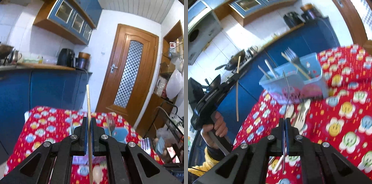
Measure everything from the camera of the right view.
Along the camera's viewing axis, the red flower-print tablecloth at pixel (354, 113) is 12.9 centimeters out.
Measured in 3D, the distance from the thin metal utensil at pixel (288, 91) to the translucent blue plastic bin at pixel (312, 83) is 7.3 centimeters.
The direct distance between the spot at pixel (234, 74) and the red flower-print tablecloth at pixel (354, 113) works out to 30.5 centimeters.
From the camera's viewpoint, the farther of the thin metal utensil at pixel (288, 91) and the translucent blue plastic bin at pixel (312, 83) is the thin metal utensil.
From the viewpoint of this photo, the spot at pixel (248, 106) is 84.5 centimeters away.
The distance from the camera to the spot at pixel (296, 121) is 21.4 centimeters.
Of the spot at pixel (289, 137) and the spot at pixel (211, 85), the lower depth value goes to the spot at pixel (289, 137).
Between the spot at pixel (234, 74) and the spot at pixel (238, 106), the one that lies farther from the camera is the spot at pixel (238, 106).
